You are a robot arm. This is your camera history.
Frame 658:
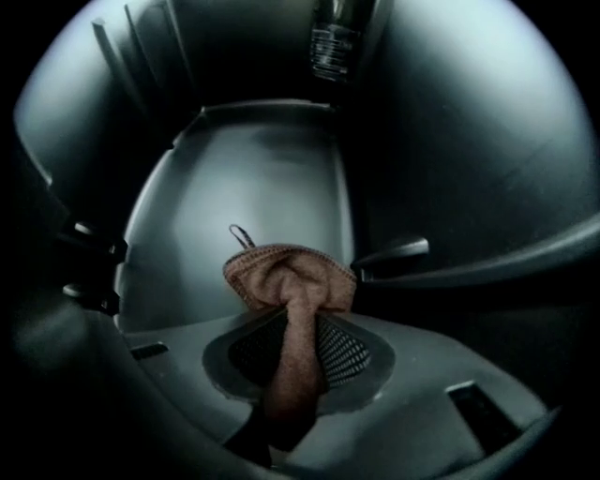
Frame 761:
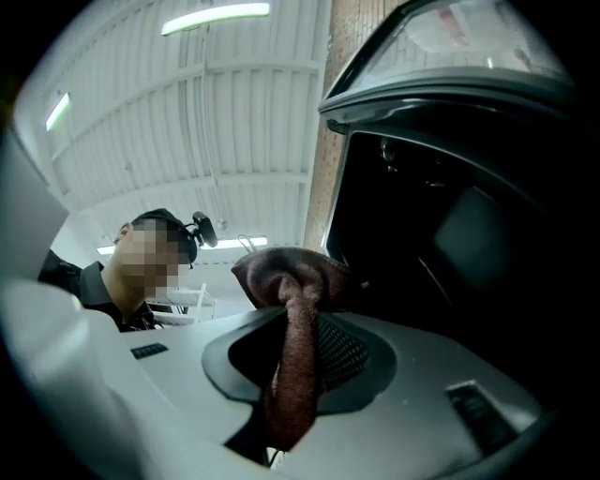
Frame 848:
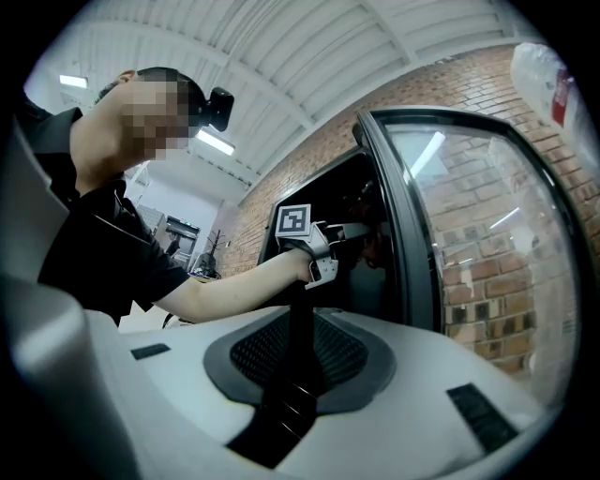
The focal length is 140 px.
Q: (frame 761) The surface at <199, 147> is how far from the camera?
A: approx. 148 centimeters
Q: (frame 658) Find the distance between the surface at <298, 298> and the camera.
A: approx. 10 centimeters
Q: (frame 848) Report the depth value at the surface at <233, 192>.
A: approx. 278 centimeters
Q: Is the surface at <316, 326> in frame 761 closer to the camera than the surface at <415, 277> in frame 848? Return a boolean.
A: false
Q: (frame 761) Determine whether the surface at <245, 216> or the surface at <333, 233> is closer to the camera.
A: the surface at <333, 233>
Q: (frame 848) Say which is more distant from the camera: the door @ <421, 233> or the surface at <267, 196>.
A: the surface at <267, 196>
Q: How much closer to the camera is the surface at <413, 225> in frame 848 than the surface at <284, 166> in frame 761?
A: 184 centimeters
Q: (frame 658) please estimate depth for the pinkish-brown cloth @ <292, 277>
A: approx. 11 centimeters
